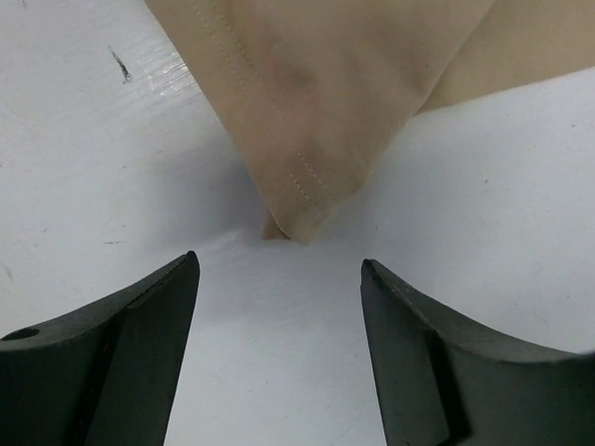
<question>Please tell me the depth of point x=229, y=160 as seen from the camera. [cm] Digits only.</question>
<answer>17.0</answer>
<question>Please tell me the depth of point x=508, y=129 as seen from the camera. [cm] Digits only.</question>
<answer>17.1</answer>
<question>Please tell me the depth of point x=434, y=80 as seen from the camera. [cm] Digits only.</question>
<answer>14.8</answer>
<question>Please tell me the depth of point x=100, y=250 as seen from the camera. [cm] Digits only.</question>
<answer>18.2</answer>
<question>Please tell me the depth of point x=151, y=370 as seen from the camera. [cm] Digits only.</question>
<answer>10.2</answer>
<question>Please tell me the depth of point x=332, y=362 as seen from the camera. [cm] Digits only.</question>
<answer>21.3</answer>
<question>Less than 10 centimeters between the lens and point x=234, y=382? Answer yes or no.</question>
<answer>no</answer>
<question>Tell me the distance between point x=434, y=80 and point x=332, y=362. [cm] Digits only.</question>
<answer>14.9</answer>
